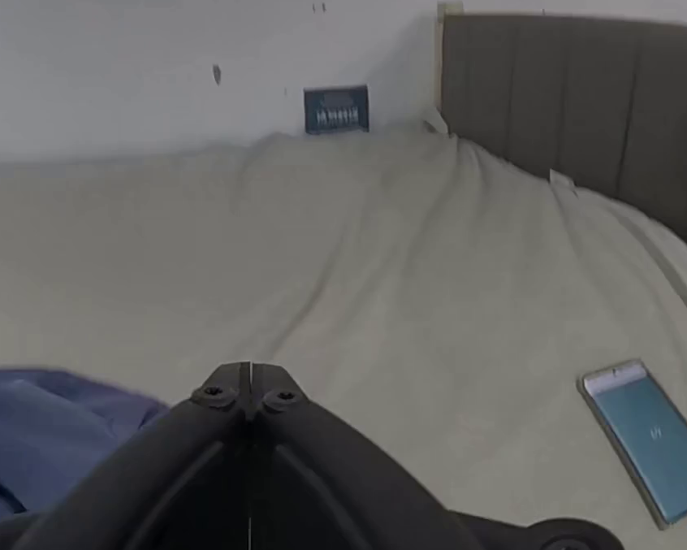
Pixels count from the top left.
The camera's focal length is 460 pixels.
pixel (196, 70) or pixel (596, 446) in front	pixel (596, 446)
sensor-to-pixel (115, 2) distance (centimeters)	86.2
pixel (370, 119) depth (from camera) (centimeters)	120.8
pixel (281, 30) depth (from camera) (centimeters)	102.3
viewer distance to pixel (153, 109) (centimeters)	102.2
